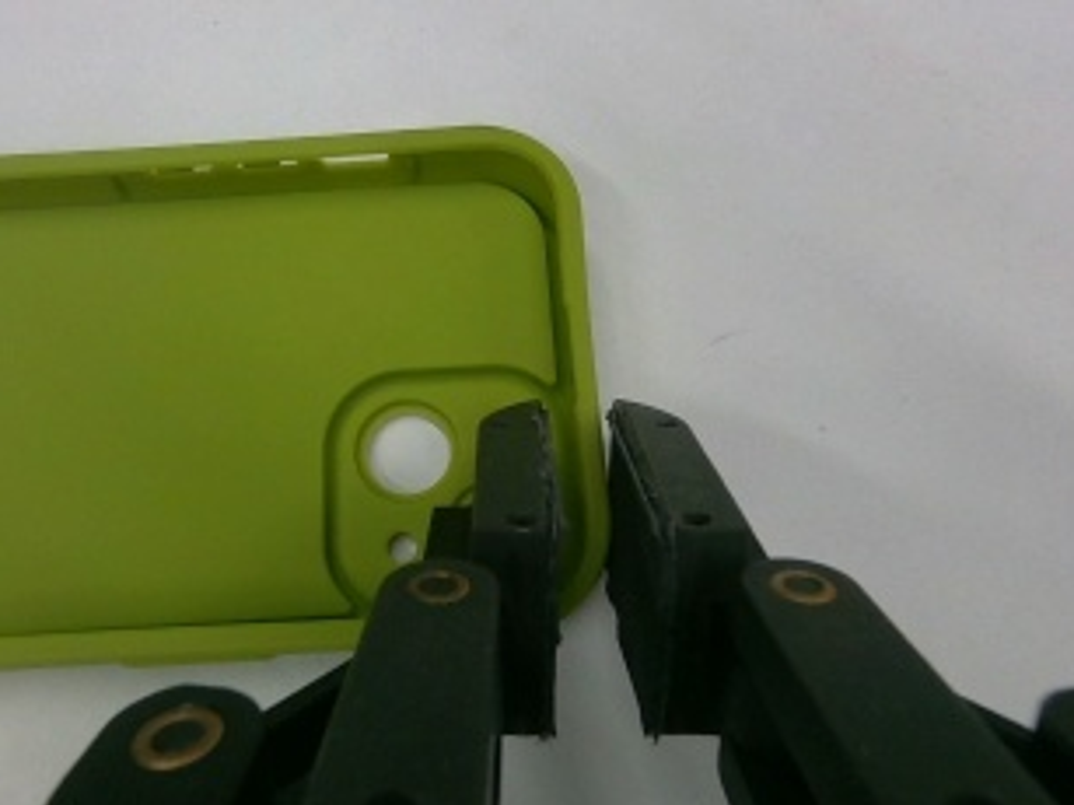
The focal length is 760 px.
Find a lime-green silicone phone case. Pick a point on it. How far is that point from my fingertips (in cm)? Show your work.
Where the fingertips would meet: at (572, 477), depth ≈ 11.2 cm
Lime-green silicone phone case: at (110, 341), depth ≈ 10.6 cm
Ahead = object depth - fingertip depth = 10.6 - 11.2 = -0.6 cm
Right of the fingertips ≈ -6.5 cm
Down from the fingertips ≈ -1.9 cm
Straight-line distance = √(ahead² + right² + down²) = √((-0.6)² + (-6.5)² + (-1.9)²) = 6.8 cm
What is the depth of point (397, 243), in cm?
11.3
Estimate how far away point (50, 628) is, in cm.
9.7
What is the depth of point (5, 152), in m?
0.130
